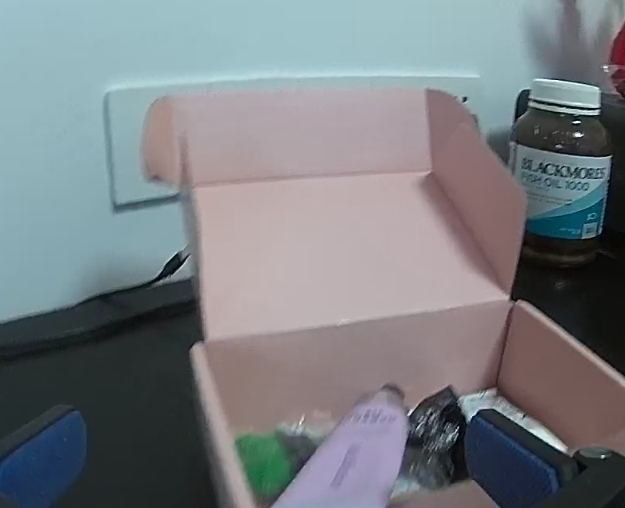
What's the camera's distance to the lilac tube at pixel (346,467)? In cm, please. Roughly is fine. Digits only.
19
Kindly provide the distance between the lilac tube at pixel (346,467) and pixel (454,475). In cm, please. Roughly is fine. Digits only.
7
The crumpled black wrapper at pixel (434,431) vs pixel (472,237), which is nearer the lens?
crumpled black wrapper at pixel (434,431)
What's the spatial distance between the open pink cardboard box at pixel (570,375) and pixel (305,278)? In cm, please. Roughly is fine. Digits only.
14
